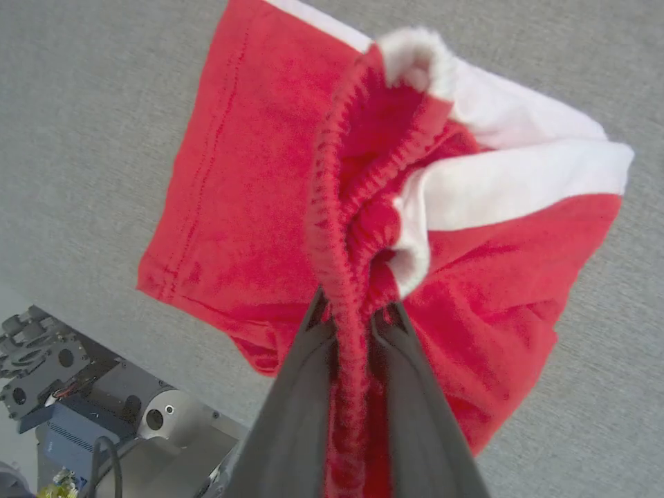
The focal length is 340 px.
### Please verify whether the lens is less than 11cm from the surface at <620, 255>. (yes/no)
No

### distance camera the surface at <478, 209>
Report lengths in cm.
Maybe 13.8cm.

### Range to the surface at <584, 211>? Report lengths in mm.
It's 142mm away.

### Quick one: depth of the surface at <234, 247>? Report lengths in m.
Depth: 0.181m.

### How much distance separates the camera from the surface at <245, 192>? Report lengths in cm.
Its depth is about 17.7cm.

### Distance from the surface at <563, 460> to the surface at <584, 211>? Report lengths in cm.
Close to 11.9cm.

